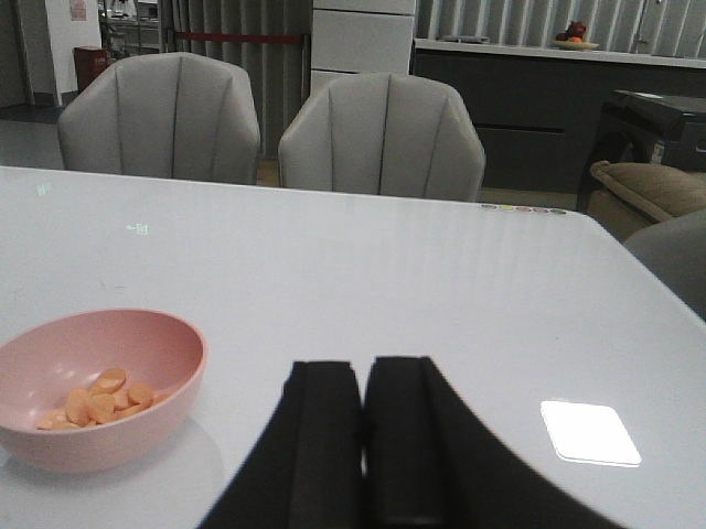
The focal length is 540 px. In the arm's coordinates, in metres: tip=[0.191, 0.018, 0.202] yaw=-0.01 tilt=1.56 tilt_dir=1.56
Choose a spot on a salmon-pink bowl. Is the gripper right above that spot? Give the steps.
Salmon-pink bowl: pixel (62, 355)
Where the gripper would land: (363, 400)
Offset right in the picture: about -0.198 m
Offset up in the picture: about 0.227 m
Picture right, in the arm's axes = (cos(yaw), sin(yaw)) = (cos(-0.01), sin(-0.01)) = (1.000, -0.010)
Picture up, in the arm's axes = (-sin(yaw), cos(yaw)) = (0.010, 1.000)
Move = offset right * picture right + offset up * picture up = -0.198 * (1.000, -0.010) + 0.227 * (0.010, 1.000) = (-0.196, 0.229) m
Target = tip + move = (0.191, 0.018) + (-0.196, 0.229) = (-0.005, 0.247) m
Distance to move = sqrt((-0.196)^2 + 0.229^2) = 0.301 m
Lined up (within 0.02 m)? 0.301 >= 0.02, so no
